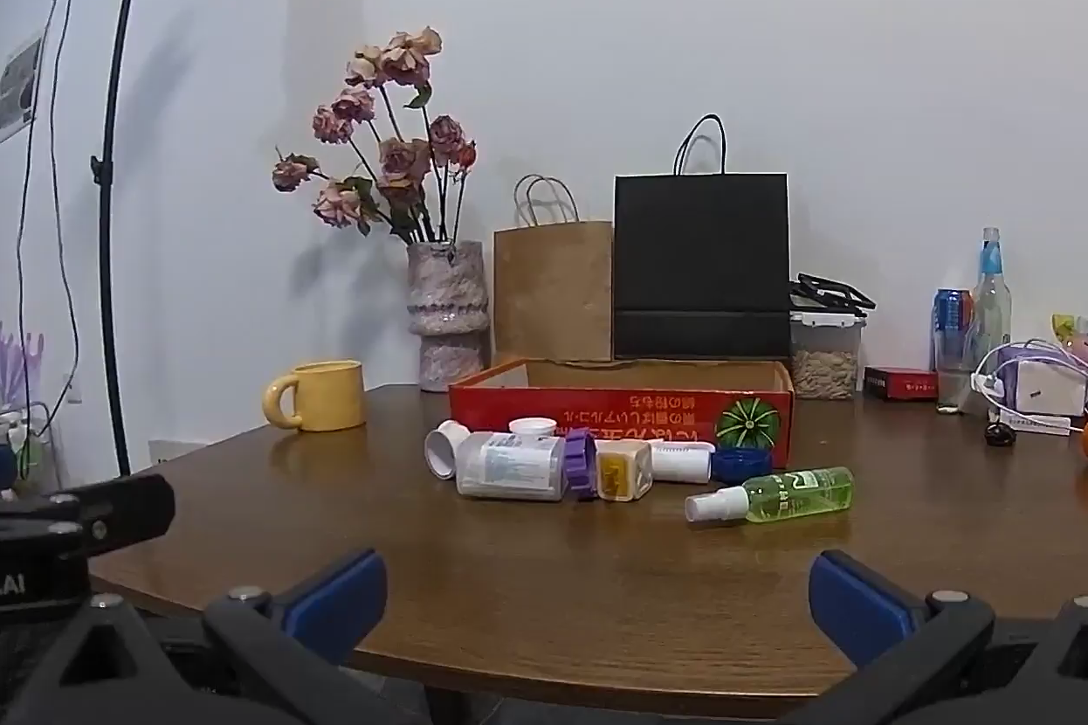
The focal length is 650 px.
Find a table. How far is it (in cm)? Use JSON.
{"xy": [600, 583], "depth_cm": 36.8}
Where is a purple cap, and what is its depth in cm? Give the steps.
Position in the image: (580, 463)
Opposite edges: (578, 428), (580, 499)
Size in the image = sqrt((580 - 578)^2 + (499 - 428)^2) = 71 px
Actual size: about 5.6 cm
Depth = focal length * actual size / size in the image = 650 * 5.6 / 71 = 51.3 cm
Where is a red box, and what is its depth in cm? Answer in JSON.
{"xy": [626, 403], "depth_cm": 60.4}
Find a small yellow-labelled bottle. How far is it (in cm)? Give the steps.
Position in the image: (623, 472)
Opposite edges: (597, 471), (652, 471)
Size in the image = 652 - 597 = 55 px
Actual size: about 4.5 cm
Depth = focal length * actual size / size in the image = 650 * 4.5 / 55 = 53.2 cm
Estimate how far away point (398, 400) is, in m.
0.968
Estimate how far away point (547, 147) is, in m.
1.025
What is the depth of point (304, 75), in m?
1.097
